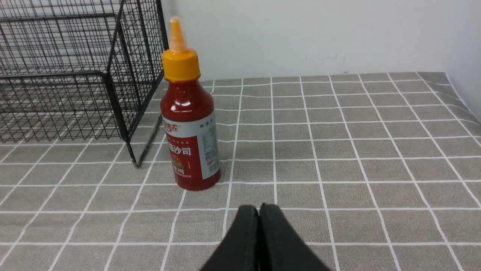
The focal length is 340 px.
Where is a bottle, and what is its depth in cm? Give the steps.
Pixel: (188, 102)
Endpoints: (177, 17), (196, 190)
Span in the image = √((196 − 177)² + (190 − 17)²) = 174 px
Real span ≈ 17.5 cm
Distance from the camera = focal length × real span ÷ span in the image = 340 × 17.5 ÷ 174 = 34.2 cm
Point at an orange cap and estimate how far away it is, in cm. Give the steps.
Pixel: (179, 57)
Endpoints: (175, 16), (183, 81)
Span in the image = √((183 − 175)² + (81 − 16)²) = 65 px
Real span ≈ 5.4 cm
Distance from the camera = focal length × real span ÷ span in the image = 340 × 5.4 ÷ 65 = 28.2 cm
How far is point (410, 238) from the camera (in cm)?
30.4
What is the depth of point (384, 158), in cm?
39.8
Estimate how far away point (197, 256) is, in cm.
30.0
